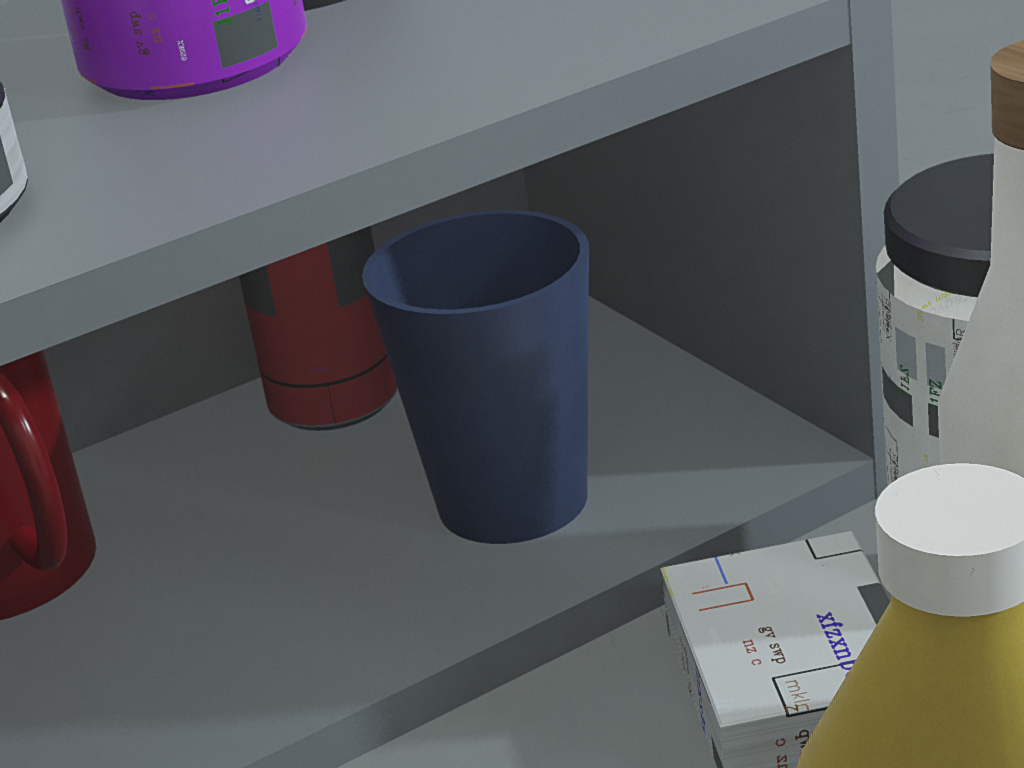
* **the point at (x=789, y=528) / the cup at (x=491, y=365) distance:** 12.9cm
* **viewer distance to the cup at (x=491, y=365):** 68.4cm
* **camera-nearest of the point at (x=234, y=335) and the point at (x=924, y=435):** The point at (x=924, y=435)
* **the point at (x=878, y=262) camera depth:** 63.0cm
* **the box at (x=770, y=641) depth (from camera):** 64.3cm
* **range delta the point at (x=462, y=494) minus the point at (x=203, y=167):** 11.5cm
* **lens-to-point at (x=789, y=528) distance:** 73.4cm
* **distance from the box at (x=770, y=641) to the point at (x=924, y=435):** 8.0cm
